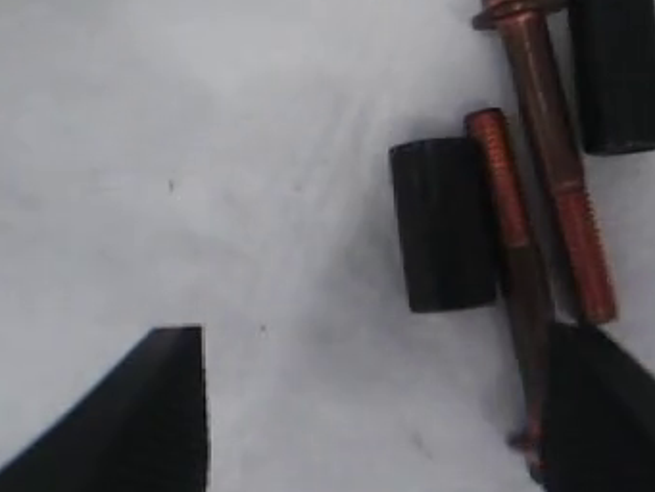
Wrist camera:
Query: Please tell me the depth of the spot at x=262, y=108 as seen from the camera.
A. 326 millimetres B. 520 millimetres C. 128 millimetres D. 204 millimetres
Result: D
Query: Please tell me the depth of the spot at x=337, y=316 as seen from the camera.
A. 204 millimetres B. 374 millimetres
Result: A
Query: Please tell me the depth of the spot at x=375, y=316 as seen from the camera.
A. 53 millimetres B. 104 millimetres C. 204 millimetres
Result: C
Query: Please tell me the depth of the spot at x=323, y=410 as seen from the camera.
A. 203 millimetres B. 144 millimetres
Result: A
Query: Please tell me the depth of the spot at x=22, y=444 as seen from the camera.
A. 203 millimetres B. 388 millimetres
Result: A
